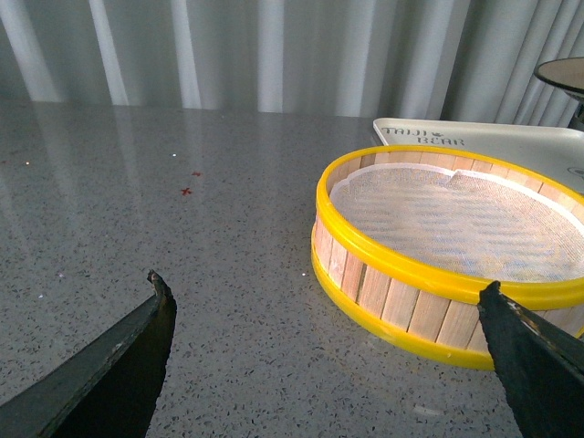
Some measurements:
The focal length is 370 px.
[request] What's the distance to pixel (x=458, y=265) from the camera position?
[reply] 27.0 cm
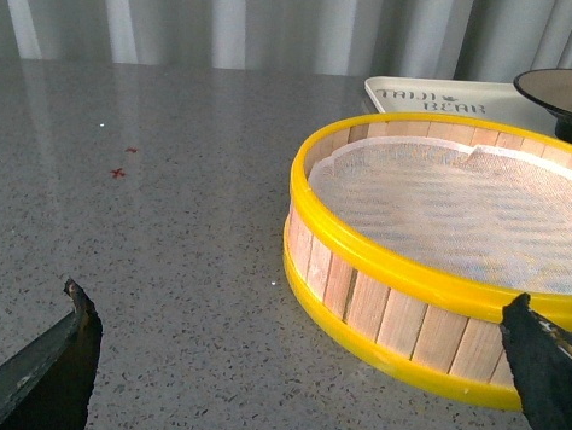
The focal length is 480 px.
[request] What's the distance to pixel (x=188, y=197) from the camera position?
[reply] 38.0 cm
